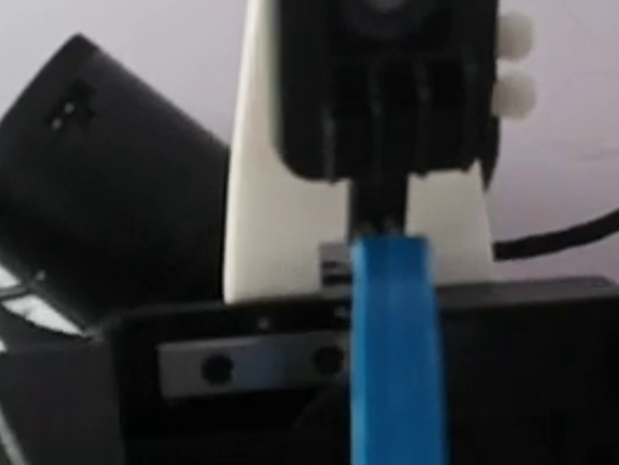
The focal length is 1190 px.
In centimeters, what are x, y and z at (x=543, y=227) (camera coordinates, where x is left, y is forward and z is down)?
(-13.5, 68.0, -0.3)

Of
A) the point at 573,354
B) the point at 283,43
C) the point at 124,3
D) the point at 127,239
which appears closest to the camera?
the point at 283,43

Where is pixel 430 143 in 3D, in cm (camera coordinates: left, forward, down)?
(-1.9, 18.2, -1.4)

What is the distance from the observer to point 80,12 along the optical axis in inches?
25.13

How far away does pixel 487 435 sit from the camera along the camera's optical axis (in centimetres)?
20.3

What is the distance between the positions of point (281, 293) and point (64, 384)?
0.052m

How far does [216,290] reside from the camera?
27.2 cm

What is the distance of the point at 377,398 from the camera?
10.5 cm

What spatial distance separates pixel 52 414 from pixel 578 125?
524 millimetres

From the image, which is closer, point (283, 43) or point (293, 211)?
point (283, 43)

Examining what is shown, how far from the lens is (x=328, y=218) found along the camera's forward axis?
0.701ft

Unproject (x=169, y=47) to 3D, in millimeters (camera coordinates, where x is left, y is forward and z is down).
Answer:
(76, 645, -100)

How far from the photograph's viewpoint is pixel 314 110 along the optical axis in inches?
7.10

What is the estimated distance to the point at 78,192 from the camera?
265 millimetres

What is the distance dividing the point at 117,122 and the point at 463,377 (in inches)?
4.39

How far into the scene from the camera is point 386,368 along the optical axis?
0.108 meters

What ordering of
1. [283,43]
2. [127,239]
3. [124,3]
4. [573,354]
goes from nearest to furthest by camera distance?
[283,43] < [573,354] < [127,239] < [124,3]

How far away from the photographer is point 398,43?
0.580 ft

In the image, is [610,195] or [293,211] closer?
[293,211]

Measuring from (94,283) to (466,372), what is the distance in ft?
0.348

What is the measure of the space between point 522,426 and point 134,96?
125 mm

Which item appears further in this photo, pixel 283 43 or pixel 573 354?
pixel 573 354

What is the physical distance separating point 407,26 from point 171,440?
3.25 inches
